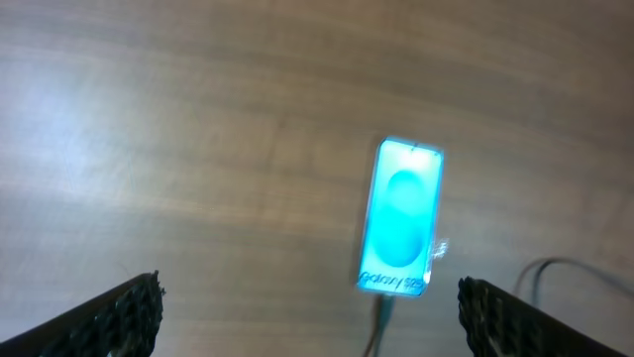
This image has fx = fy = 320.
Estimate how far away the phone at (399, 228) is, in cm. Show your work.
True size ≈ 15.0 cm
Endpoints: (391, 294), (410, 142)
Size in pixels = √((410 − 391)² + (294 − 142)²) = 153 px
Depth = focal length × true size ÷ size in pixels = 320 × 15.0 ÷ 153 = 31.4 cm
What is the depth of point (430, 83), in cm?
34.2
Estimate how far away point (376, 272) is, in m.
0.305
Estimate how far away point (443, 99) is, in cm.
34.4
